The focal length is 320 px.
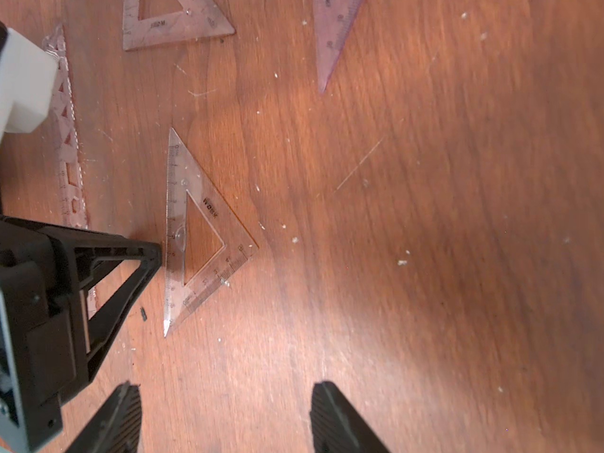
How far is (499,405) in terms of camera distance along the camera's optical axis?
0.129 meters

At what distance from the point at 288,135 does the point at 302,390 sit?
110 millimetres

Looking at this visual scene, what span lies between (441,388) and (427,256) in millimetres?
46

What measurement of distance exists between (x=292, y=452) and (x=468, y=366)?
3.45 inches

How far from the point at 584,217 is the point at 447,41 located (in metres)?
0.068

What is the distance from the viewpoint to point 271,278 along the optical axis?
0.156 meters

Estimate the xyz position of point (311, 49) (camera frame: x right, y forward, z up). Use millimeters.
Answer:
(3, 143, 72)

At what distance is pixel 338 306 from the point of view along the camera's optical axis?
5.73 inches

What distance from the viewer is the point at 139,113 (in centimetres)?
18.0

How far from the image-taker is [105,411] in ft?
0.237

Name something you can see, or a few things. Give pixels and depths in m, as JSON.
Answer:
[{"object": "narrow purple-tinted set square", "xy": [334, 15], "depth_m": 0.137}]

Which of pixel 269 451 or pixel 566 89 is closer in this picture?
pixel 566 89

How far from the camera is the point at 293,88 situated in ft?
0.479

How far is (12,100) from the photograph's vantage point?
10.2 cm

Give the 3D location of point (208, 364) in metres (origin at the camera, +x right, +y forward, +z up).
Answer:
(-0.053, 0.172, -0.072)

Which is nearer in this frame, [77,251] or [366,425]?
[366,425]

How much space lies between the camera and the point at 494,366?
0.422ft

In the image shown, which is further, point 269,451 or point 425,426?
point 269,451
